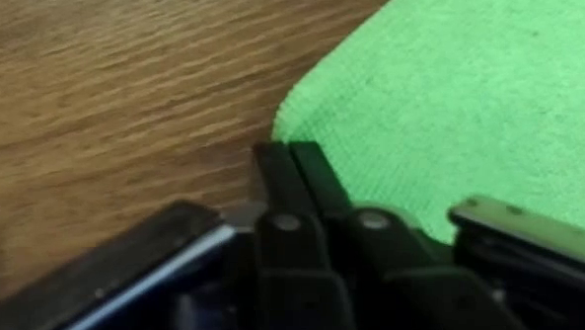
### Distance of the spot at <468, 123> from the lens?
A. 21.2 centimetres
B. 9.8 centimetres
A

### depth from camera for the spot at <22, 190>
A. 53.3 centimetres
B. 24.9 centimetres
B

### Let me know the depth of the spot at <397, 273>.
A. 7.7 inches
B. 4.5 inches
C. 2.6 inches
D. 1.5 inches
B

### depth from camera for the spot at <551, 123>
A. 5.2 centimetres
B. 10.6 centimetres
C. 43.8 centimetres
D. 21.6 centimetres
D

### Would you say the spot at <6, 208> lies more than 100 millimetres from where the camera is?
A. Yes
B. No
A

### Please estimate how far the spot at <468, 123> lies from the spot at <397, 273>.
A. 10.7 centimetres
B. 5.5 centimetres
A

